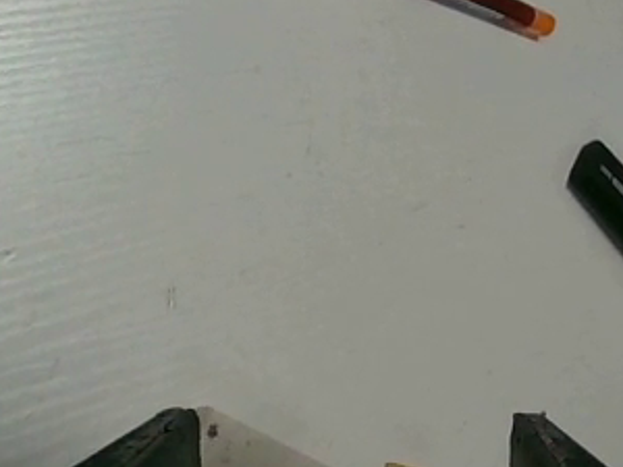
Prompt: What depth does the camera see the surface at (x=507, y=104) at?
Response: 0.336 m

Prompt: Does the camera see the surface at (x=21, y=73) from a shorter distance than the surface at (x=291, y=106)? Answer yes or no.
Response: yes

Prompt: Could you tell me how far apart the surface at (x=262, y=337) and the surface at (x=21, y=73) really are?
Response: 0.105 m

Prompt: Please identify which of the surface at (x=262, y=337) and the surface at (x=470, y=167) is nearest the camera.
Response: the surface at (x=262, y=337)

